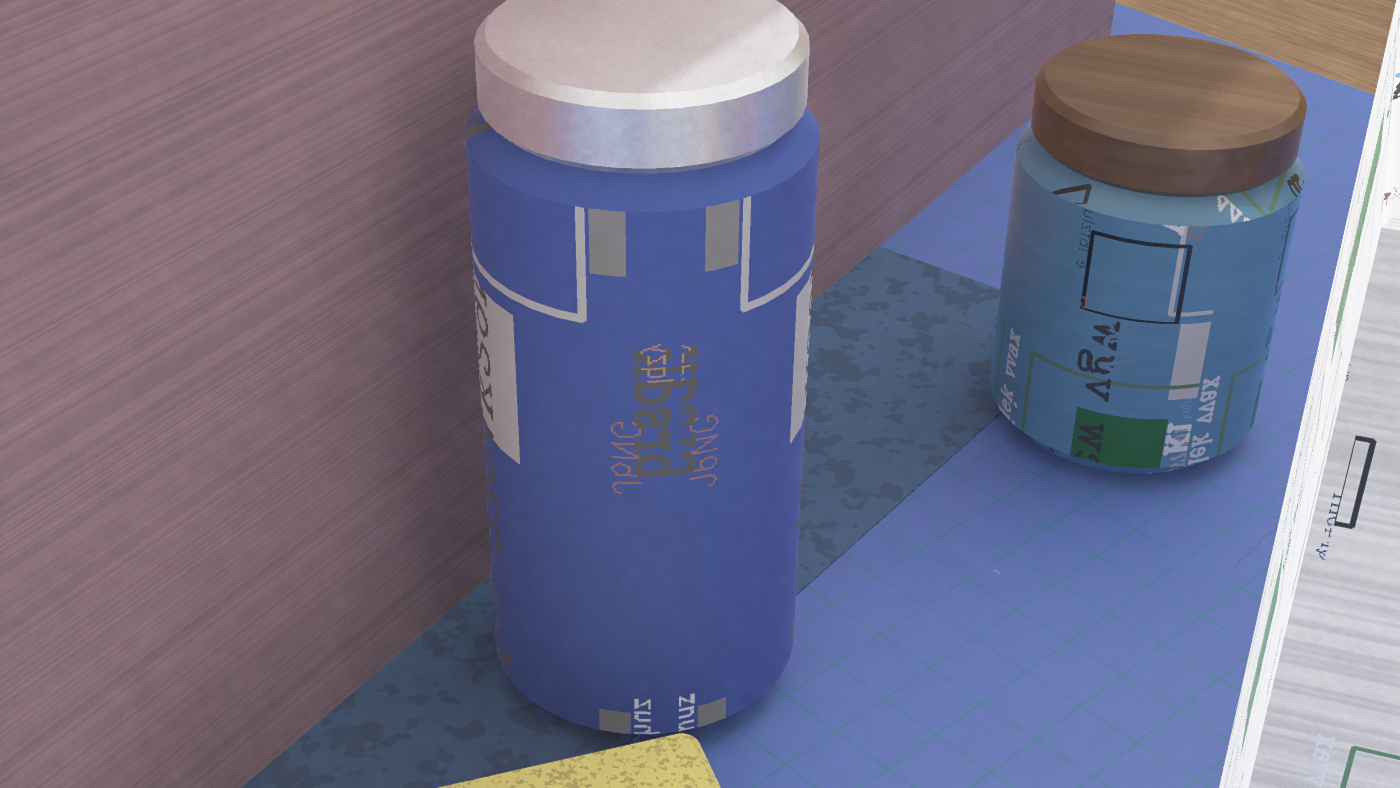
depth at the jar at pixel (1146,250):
443 millimeters
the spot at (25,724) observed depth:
330 millimeters
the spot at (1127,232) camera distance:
442 millimeters
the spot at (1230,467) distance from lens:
488 millimeters
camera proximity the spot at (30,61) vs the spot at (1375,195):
the spot at (1375,195)
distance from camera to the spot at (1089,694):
416 millimeters
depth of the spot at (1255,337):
466 millimeters
